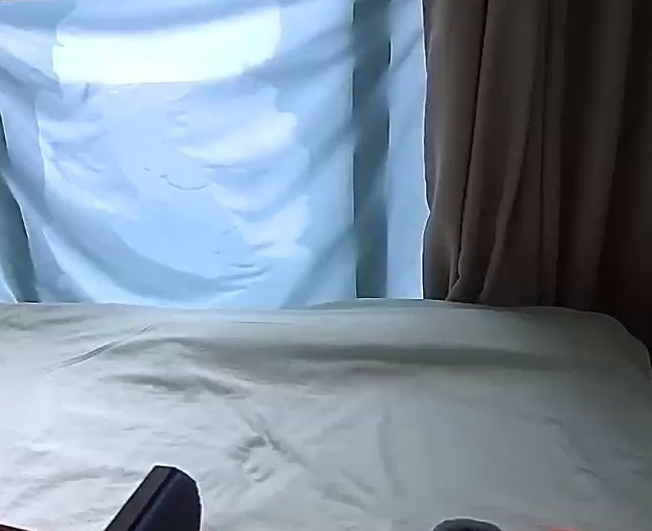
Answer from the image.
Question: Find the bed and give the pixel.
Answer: [253, 421]

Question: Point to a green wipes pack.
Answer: not visible

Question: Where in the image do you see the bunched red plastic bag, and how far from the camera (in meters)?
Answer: can't see any bunched red plastic bag

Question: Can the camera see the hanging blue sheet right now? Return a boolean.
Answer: true

